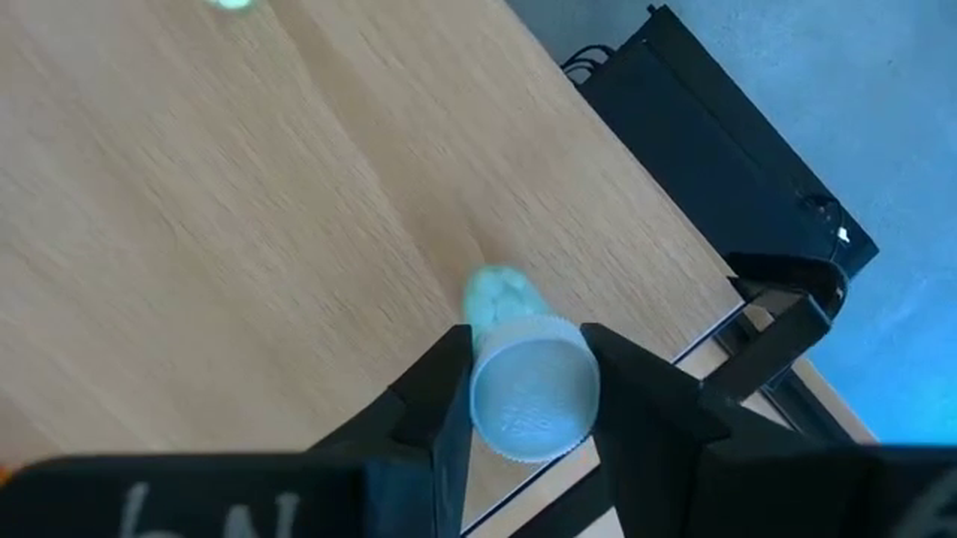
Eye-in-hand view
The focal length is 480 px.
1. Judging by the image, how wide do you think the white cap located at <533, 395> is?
I'd say 2.3 cm.
